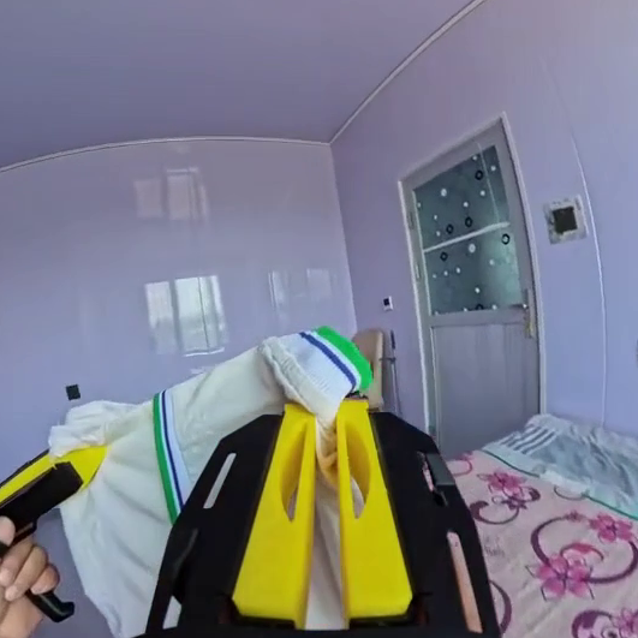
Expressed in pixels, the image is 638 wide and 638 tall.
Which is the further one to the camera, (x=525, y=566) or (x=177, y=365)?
(x=177, y=365)

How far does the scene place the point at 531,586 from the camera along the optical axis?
397 mm

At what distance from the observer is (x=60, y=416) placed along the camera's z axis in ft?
6.47

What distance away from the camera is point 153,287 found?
7.705 feet

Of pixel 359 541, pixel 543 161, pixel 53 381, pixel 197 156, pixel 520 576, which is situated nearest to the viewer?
pixel 359 541

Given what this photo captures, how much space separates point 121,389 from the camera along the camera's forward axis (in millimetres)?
2188

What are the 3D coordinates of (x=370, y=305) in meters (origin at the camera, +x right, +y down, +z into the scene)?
(0.399, -0.109, 2.645)

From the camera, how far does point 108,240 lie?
2250 mm

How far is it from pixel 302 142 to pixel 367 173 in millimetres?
757

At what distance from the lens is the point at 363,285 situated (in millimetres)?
2723

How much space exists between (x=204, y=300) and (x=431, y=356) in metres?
1.66

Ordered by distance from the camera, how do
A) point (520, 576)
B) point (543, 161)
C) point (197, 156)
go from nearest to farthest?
point (520, 576) < point (543, 161) < point (197, 156)

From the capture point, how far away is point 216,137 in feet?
8.55

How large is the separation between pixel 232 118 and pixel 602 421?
2.94m

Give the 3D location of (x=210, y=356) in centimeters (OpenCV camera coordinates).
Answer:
(-81.3, 25.7, 246.9)

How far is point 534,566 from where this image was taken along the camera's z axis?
446mm

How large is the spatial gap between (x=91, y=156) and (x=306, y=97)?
5.487 ft

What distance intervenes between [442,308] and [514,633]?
70.41 inches

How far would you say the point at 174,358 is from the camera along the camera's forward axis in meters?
2.36

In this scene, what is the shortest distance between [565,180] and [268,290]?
208.6 centimetres

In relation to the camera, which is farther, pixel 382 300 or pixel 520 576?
pixel 382 300

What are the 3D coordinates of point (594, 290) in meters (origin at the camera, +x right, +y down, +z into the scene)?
(1.052, -0.175, 1.074)

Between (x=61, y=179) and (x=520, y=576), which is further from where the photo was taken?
(x=61, y=179)
